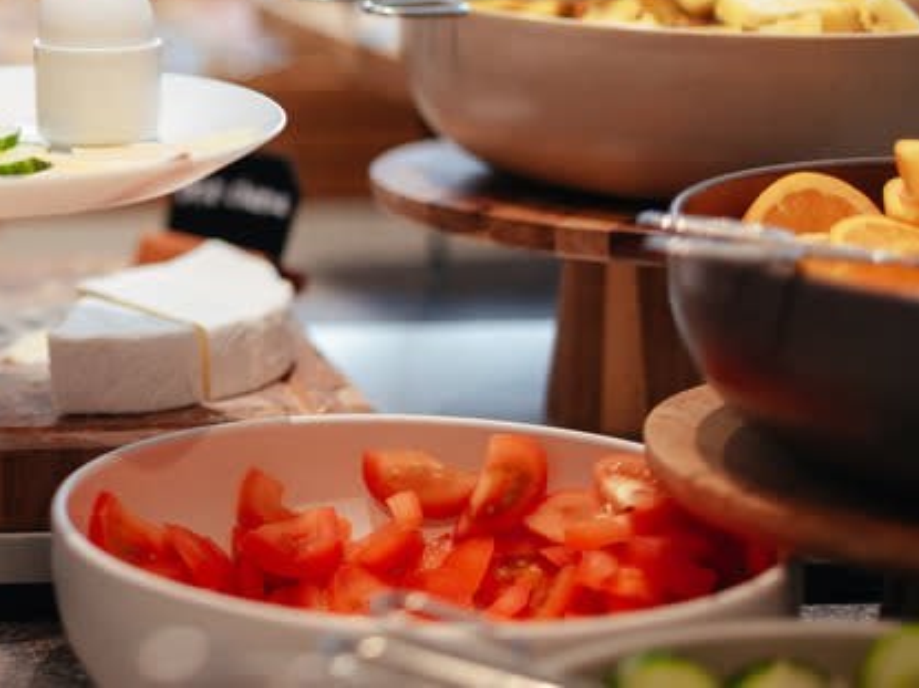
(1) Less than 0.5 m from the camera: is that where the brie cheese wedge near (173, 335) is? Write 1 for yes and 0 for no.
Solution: 0
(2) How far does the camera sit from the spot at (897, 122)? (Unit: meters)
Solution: 1.064
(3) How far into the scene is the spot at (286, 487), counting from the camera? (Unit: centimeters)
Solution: 99.9
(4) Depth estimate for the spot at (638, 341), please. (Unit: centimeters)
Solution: 115.0
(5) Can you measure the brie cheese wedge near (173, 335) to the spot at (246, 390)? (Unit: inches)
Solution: 2.3
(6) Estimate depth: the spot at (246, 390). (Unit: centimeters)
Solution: 112.7
